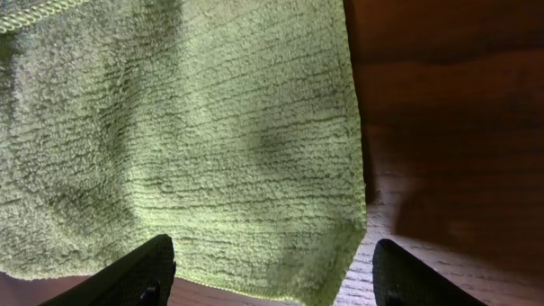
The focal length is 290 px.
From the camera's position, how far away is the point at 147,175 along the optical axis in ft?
0.453

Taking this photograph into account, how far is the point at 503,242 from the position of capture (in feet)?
0.288

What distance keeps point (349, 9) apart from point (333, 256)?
0.083 meters

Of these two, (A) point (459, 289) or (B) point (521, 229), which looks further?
(B) point (521, 229)

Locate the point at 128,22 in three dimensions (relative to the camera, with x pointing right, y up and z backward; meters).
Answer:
(-0.062, 0.056, -0.124)

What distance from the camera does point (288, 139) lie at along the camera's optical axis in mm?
111

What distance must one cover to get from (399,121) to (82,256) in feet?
0.549

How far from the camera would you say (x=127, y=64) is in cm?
13.1

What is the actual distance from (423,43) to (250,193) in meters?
0.080

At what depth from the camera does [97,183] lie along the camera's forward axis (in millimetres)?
147

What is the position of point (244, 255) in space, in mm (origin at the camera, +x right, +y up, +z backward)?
(-12, -45, -127)

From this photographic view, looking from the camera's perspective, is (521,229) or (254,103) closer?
(521,229)

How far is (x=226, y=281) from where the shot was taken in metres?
0.131

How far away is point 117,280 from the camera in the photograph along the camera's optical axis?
6.4 cm

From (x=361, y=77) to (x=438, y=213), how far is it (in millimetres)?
52

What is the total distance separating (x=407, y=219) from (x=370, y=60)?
0.182 feet

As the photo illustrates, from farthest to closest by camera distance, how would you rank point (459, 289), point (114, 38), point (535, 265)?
point (114, 38), point (535, 265), point (459, 289)

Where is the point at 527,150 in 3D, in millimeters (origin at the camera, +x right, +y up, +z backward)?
(72, 1, -81)

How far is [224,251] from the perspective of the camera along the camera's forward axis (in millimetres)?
132

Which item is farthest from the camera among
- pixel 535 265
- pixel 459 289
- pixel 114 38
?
pixel 114 38

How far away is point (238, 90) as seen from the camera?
11.6 cm

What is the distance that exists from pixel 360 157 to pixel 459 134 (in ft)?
0.100

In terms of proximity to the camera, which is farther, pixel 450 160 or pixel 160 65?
pixel 160 65
